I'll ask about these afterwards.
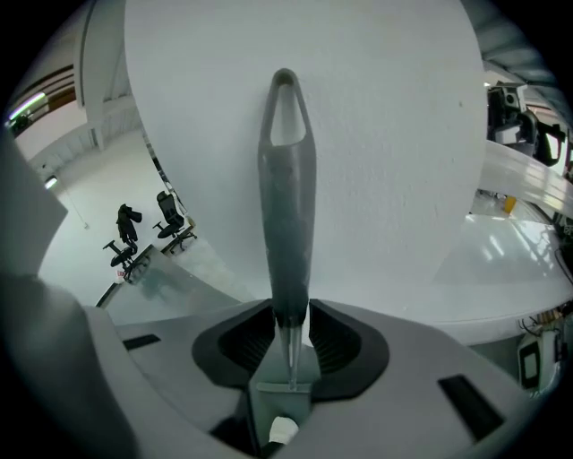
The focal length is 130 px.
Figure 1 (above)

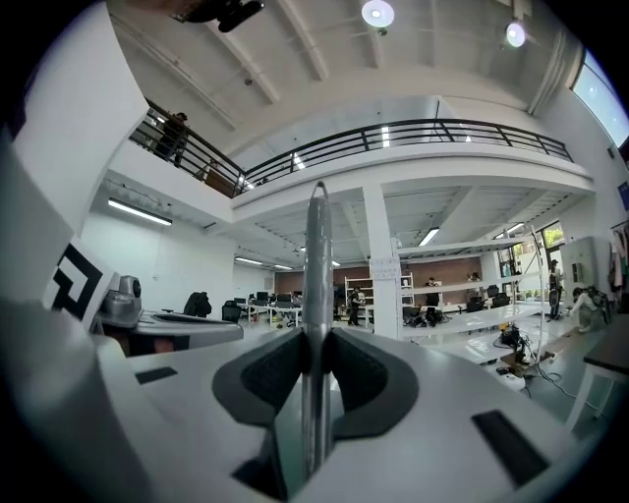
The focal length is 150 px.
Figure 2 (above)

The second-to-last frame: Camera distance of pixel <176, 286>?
100.1 cm.
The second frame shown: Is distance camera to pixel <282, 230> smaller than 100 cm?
No.
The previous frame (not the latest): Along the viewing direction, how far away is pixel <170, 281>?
107.8 cm.
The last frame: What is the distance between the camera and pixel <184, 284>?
246.3 cm.
